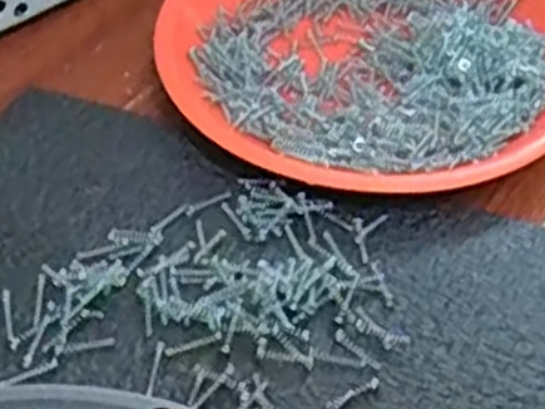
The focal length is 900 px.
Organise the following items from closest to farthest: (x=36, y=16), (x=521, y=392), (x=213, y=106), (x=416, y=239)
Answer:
(x=521, y=392) → (x=416, y=239) → (x=213, y=106) → (x=36, y=16)

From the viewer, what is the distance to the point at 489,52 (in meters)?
0.412

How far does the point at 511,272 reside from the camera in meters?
0.337

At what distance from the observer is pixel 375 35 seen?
436 millimetres

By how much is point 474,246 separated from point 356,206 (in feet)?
0.160

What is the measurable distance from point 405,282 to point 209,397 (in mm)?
85

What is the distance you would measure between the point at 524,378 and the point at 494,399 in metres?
0.014

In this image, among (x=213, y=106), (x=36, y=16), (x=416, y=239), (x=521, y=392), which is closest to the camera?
(x=521, y=392)

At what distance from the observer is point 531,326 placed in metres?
0.320

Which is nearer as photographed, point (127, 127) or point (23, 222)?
point (23, 222)

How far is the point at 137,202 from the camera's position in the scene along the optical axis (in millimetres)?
361

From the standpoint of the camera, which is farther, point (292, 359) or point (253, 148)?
point (253, 148)

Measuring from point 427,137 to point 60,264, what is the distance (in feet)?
0.522

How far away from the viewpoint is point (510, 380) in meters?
0.305

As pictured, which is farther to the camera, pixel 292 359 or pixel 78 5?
pixel 78 5

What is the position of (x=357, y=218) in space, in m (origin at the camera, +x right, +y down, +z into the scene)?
(0.034, 0.006, 0.353)

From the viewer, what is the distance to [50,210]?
35.7 centimetres

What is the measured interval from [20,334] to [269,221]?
0.100m

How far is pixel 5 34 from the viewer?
44.5 centimetres

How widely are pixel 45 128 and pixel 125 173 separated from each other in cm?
4.5

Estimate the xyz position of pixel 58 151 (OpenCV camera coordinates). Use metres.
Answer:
(-0.089, -0.022, 0.380)

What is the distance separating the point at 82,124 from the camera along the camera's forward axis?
392 mm

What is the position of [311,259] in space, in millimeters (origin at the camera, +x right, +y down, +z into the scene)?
(14, 20, 334)
